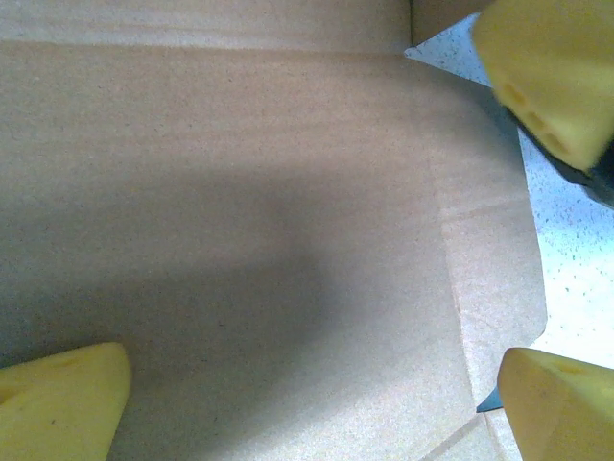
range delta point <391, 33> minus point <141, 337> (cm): 7.0
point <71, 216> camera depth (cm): 9.6
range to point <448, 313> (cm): 16.4
